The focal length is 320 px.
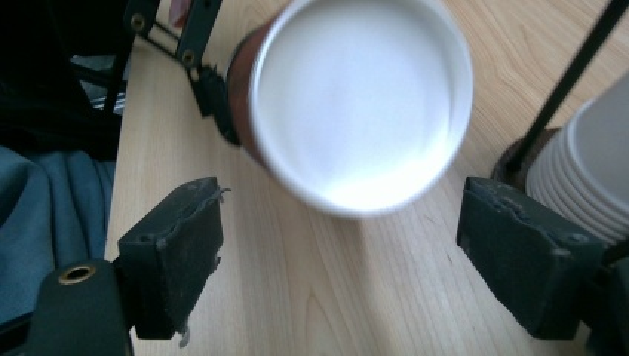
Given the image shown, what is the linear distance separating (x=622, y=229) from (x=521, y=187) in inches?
2.18

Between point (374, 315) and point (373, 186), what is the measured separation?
0.088 meters

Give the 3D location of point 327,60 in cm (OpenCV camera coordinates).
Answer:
(0.5, -4.0, 10.9)

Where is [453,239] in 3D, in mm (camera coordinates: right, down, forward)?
(81, 36, 186)

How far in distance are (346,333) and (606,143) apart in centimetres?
14.4

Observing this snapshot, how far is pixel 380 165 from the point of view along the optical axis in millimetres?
119

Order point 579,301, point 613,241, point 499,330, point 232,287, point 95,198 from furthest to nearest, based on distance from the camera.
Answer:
point 95,198, point 232,287, point 499,330, point 613,241, point 579,301

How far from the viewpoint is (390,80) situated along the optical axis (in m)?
0.113

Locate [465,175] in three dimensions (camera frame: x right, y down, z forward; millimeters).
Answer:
(97, -1, 207)

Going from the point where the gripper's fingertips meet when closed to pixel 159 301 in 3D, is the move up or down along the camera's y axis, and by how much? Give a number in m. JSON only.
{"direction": "down", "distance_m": 0.019}

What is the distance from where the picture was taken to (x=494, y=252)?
81 mm

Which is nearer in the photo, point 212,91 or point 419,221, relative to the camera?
point 212,91

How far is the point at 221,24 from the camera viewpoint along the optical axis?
0.328 m

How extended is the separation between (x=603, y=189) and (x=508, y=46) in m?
0.178

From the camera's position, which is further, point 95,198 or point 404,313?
point 95,198

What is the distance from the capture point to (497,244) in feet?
0.260

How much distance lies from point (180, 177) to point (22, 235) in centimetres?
9.3

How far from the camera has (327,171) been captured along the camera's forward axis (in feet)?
0.384

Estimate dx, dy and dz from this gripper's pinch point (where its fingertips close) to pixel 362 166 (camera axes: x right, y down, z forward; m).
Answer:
(0.009, -0.010, 0.006)

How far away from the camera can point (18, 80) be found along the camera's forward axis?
1.087 ft

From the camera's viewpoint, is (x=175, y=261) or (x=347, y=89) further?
(x=347, y=89)

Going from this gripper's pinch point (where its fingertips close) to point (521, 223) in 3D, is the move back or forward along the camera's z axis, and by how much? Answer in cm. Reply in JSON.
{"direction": "back", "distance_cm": 4.2}

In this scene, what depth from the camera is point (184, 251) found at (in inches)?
2.81

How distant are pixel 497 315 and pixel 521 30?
0.779ft

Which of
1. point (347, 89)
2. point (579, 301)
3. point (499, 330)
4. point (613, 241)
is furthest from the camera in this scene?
point (499, 330)

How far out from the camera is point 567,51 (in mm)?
253

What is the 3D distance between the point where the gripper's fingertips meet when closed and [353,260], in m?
0.087
